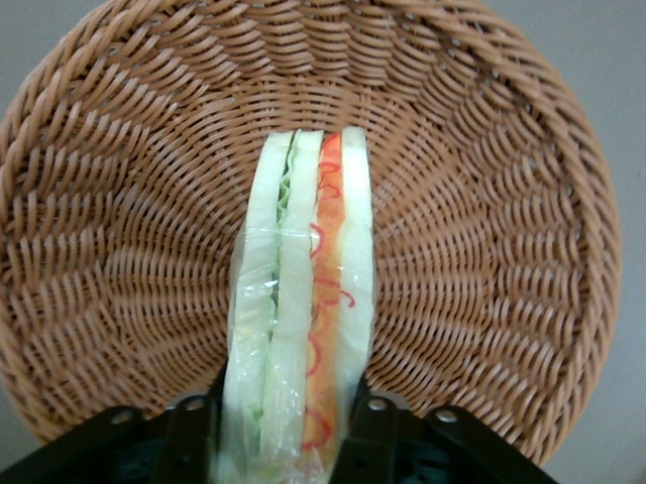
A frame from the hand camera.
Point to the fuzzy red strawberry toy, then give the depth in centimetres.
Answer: Fuzzy red strawberry toy not found
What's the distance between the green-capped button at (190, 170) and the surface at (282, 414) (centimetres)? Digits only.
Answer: Not in this picture
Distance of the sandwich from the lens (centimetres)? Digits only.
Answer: 12.6
